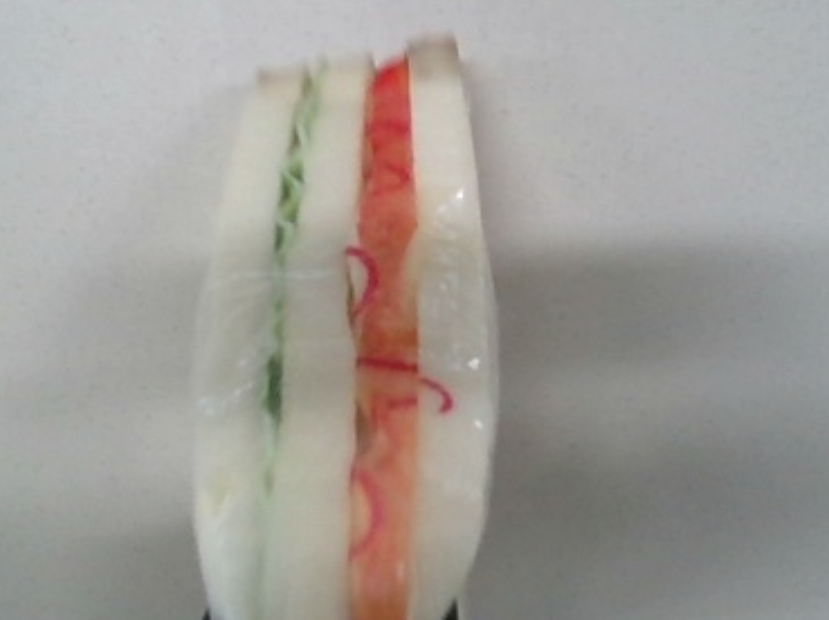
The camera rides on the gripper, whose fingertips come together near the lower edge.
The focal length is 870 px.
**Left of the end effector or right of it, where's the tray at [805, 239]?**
right

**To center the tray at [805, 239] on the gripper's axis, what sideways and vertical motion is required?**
right: 11.4 cm, up: 6.7 cm

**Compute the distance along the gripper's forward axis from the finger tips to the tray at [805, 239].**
6.9 cm

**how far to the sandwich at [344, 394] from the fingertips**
5.3 cm

